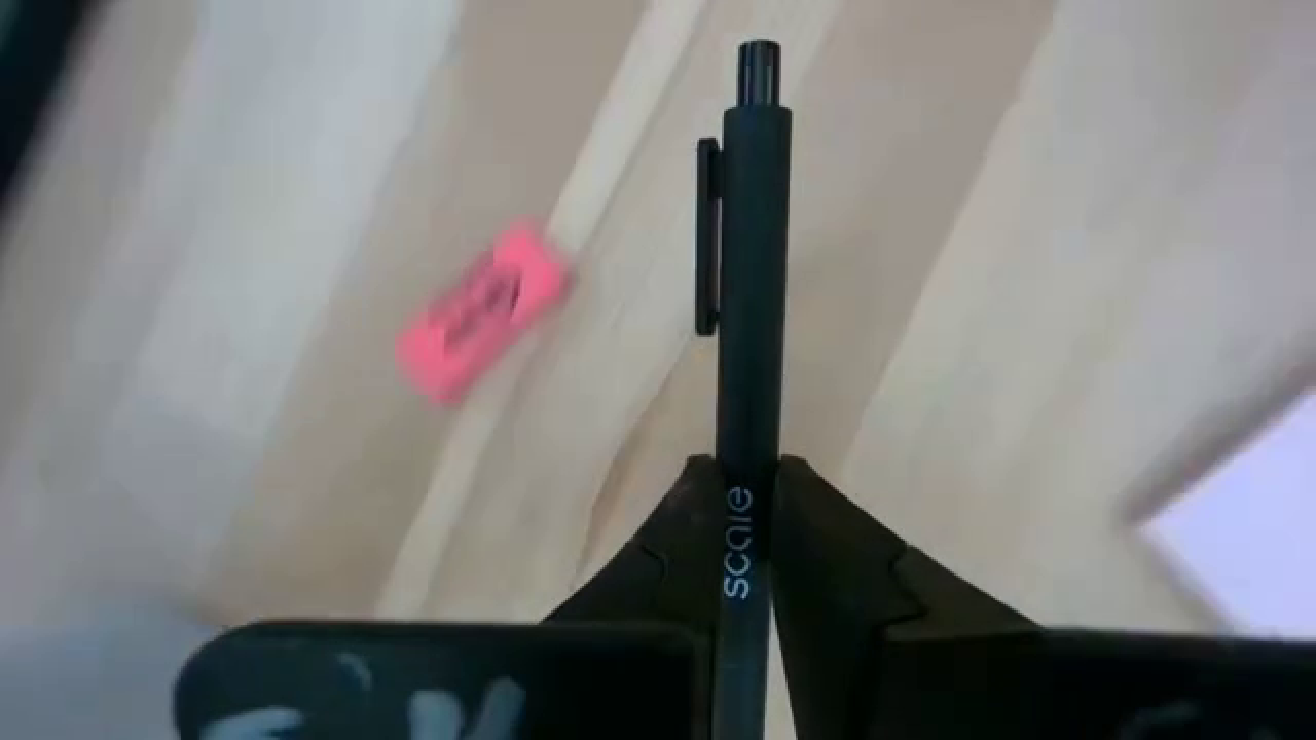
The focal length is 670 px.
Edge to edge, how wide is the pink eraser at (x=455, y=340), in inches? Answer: 0.8 in
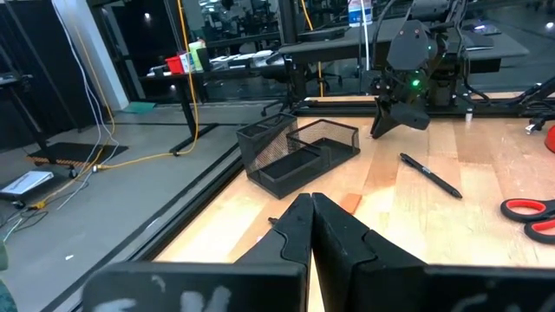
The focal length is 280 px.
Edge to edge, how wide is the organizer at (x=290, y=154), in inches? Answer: 5.2 in
